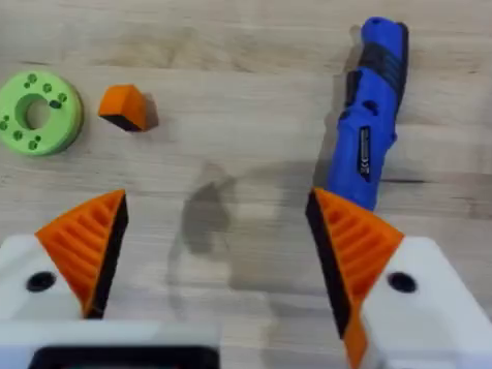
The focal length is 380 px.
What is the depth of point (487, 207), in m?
0.378
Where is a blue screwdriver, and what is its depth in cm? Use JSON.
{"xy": [373, 114], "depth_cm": 35.2}
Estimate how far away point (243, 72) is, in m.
0.398
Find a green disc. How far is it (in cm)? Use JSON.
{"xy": [37, 112], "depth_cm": 40.7}
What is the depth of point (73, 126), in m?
0.392
